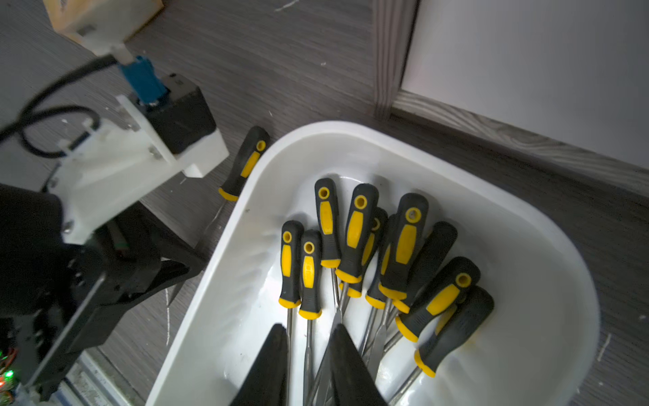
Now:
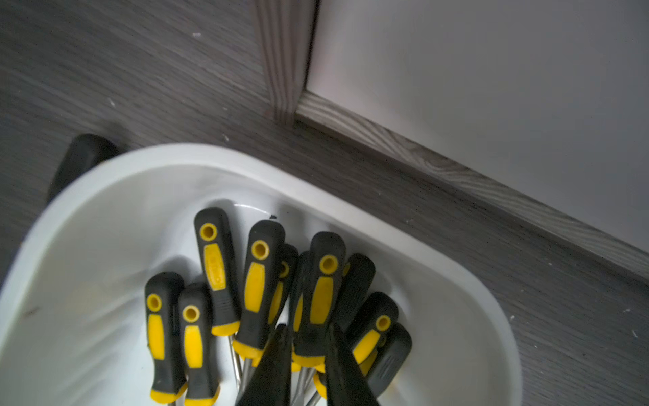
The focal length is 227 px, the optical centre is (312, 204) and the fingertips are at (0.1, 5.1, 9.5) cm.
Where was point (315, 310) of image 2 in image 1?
[400, 251]
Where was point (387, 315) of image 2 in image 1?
[467, 274]
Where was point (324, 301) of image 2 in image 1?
[408, 244]
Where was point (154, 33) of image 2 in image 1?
[297, 67]
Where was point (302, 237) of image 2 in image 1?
[390, 204]
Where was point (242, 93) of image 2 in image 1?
[351, 98]
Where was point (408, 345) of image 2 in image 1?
[488, 305]
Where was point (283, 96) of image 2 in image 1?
[384, 94]
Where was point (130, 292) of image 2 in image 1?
[273, 230]
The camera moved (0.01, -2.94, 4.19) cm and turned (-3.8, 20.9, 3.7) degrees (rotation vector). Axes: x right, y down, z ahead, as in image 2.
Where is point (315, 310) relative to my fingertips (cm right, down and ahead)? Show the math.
In image 1: (400, 251)
Lens distortion: small
Corrected for the turn = (400, 251) rotated by (3.8, -20.9, -3.7) degrees = (315, 230)
Shift in y = 230 - 310 = -80 px
Pixels from centre = 230 - 204 = 26 px
Depth = (focal length * move down - pixels from centre * move ahead) / shift = (227 * (-2.94) - 26 * 4.19) / (-80) = (-667.38 - 108.94) / (-80) = -776.32 / (-80) = 9.7 cm
Right of the camera: about 0.1 cm
Down from the camera: about 4.2 cm
Offset = (right, down, depth) - fingertips = (0.1, 4.2, 9.7) - (0.1, 5.1, 9.5) = (0.0, -0.9, 0.2) cm
Is that point where the fingertips would close? maybe
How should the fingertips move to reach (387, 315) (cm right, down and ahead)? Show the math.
In image 1: (467, 274)
Lens distortion: small
Corrected for the turn = (467, 274) rotated by (3.8, -20.9, -3.7) degrees = (368, 242)
Shift in y = 242 - 315 = -73 px
Pixels from centre = 242 - 204 = 38 px
Depth = (focal length * move down - pixels from centre * move ahead) / shift = (227 * (-2.94) - 38 * 4.19) / (-73) = (-667.38 - 159.22) / (-73) = -826.6 / (-73) = 11.3 cm
Right of the camera: about 3.7 cm
Down from the camera: about 5.2 cm
Offset = (right, down, depth) - fingertips = (3.7, 5.2, 11.3) - (0.1, 5.1, 9.5) = (3.6, 0.1, 1.8) cm
Is that point where the fingertips would close? no
